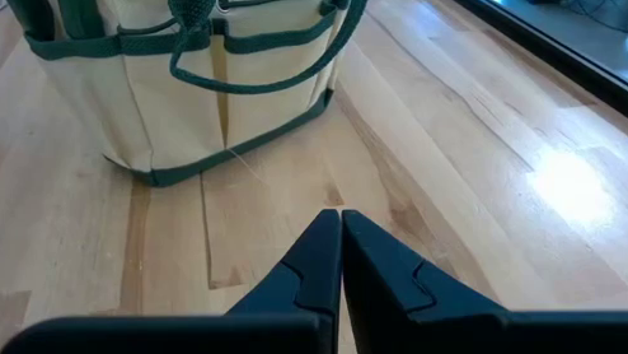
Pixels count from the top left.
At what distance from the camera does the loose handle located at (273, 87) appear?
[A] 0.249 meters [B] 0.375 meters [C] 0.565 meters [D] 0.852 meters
A
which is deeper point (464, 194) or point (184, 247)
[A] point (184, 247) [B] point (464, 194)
B
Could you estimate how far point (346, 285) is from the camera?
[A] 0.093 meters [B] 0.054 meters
A
